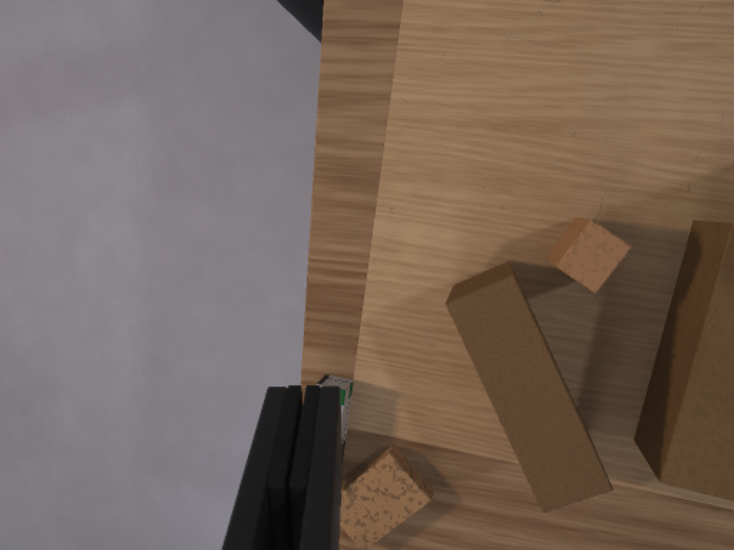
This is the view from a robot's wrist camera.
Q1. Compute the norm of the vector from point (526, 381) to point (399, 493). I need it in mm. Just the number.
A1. 130

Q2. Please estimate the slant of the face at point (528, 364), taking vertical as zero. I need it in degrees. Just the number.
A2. 90

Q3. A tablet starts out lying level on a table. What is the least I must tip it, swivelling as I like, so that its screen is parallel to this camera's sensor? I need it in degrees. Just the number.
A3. 14

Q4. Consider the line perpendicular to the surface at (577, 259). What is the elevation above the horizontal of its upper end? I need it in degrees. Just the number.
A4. 90

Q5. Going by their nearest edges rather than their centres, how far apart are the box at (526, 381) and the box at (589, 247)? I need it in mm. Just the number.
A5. 20

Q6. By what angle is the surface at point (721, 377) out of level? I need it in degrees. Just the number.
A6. 0

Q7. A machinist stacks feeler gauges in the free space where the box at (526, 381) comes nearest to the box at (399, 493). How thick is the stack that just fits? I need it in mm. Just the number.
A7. 67

